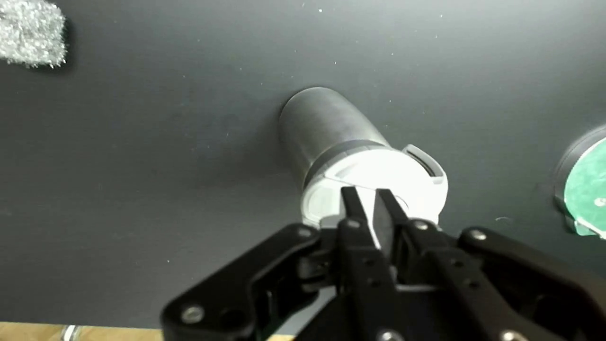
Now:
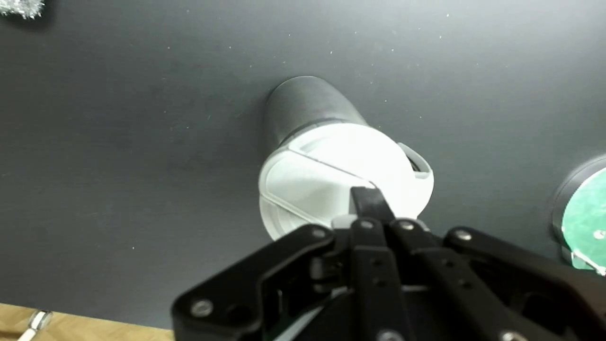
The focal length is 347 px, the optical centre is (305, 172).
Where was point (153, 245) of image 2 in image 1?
[186, 258]
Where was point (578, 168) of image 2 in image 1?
[576, 141]
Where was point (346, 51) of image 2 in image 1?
[349, 60]
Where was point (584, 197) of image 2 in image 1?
[583, 169]
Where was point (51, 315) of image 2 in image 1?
[80, 328]
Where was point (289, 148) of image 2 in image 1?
[325, 177]
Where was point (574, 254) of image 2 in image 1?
[577, 222]
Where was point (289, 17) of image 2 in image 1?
[294, 35]
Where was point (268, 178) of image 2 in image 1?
[310, 203]
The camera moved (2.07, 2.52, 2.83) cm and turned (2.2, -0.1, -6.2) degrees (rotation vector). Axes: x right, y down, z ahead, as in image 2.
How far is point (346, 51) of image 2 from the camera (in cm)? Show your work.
In image 1: (349, 60)
Lens distortion: small
Corrected for the turn = (349, 60) rotated by (-2.2, 0.1, 6.2) degrees = (360, 80)
Shift in y = 80 − 51 = 29 px
Pixels from centre = 80 − 172 = -92 px
Depth = (focal length × move down − pixels from centre × move ahead) / shift = (347 × 2.52 − (-92) × 2.83) / 29 = (874.44 − (-260.36)) / 29 = 1134.8 / 29 = 39.1 cm
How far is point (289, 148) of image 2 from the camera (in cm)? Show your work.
In image 1: (325, 177)
Lens distortion: small
Corrected for the turn = (325, 177) rotated by (-2.2, 0.1, 6.2) degrees = (324, 192)
Shift in y = 192 − 148 = 44 px
Pixels from centre = 192 − 172 = 20 px
Depth = (focal length × move down − pixels from centre × move ahead) / shift = (347 × 2.52 − 20 × 2.83) / 44 = (874.44 − 56.6) / 44 = 817.84 / 44 = 18.6 cm
